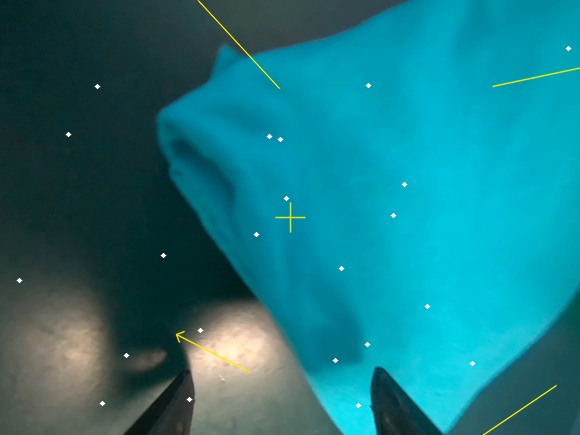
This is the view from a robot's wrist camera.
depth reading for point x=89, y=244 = 7.8 centimetres
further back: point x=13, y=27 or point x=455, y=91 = point x=455, y=91
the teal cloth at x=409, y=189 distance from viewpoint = 10.2 centimetres
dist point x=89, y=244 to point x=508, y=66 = 17.1 centimetres
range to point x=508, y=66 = 10.4 centimetres
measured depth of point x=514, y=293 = 13.0 centimetres
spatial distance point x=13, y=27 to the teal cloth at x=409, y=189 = 13.3 centimetres
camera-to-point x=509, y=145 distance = 10.9 centimetres
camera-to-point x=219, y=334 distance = 10.3 centimetres
